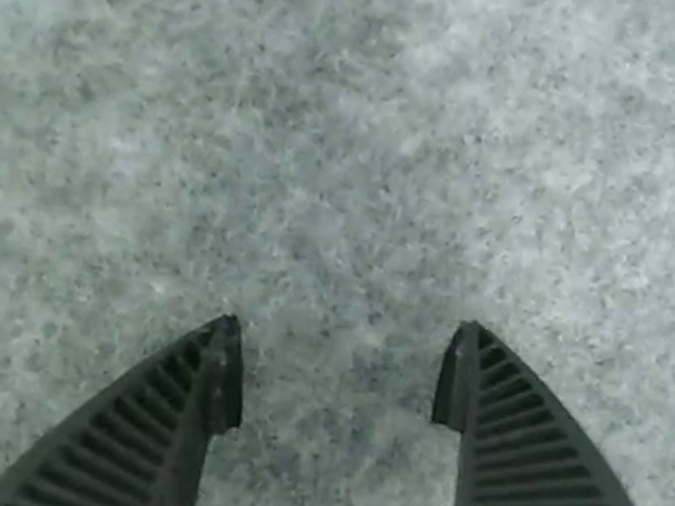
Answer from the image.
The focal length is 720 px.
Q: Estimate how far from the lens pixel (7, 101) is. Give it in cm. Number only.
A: 12
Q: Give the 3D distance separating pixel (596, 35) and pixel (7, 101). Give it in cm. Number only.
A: 11
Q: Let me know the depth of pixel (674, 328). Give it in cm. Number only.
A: 14
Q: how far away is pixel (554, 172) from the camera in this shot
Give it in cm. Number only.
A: 14
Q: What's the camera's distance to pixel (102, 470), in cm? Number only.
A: 9
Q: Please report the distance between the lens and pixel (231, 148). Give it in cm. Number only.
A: 13
